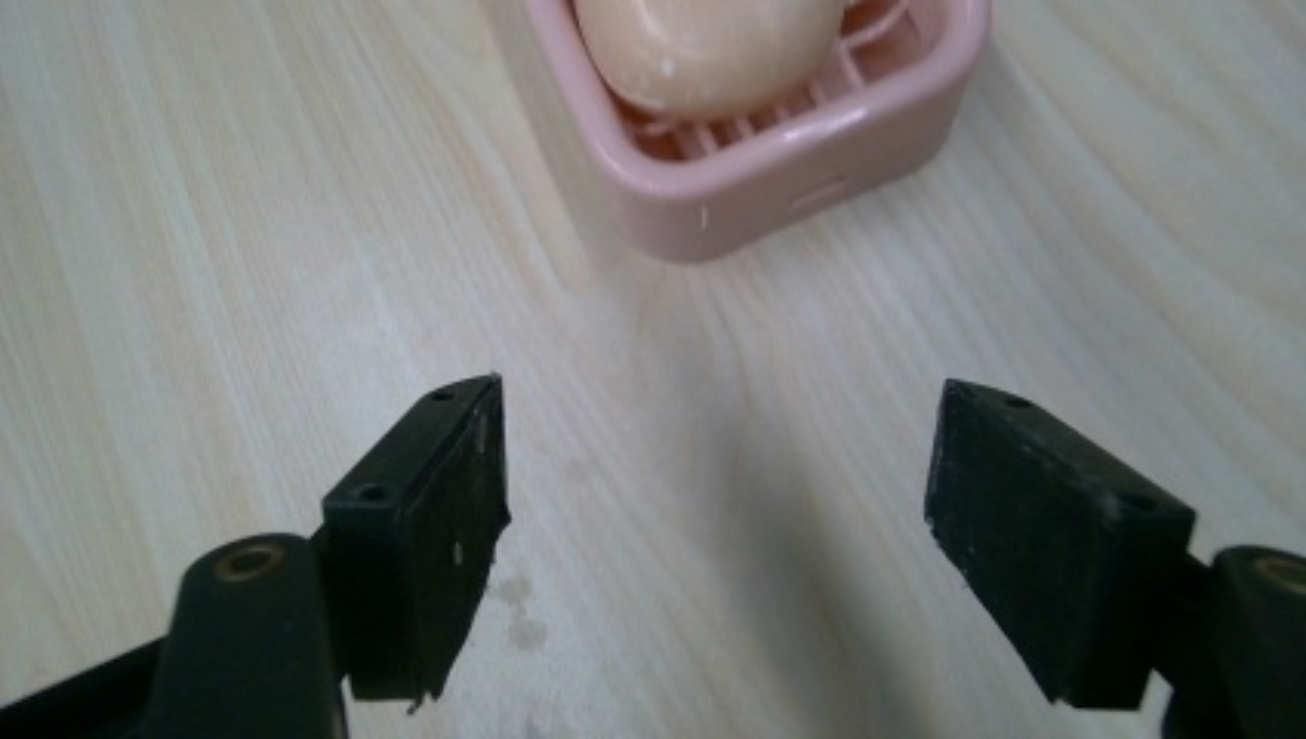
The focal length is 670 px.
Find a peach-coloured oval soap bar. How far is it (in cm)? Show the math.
Pixel: (700, 60)
Edge pixels: (592, 60), (820, 60)
Apparent span = 820 − 592 = 228 px
True span ≈ 4.5 cm
Depth = focal length × true span ÷ apparent span = 670 × 4.5 ÷ 228 = 13.2 cm
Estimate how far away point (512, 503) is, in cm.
15.7
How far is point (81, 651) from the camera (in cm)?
16.5
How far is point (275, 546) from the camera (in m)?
0.064
